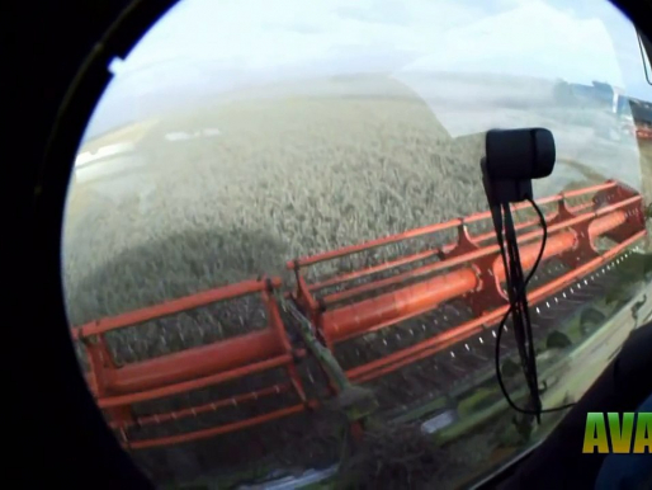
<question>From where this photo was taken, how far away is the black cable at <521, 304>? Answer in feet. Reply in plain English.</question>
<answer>Judging by eye, the black cable at <521, 304> is 5.3 ft from the camera.</answer>
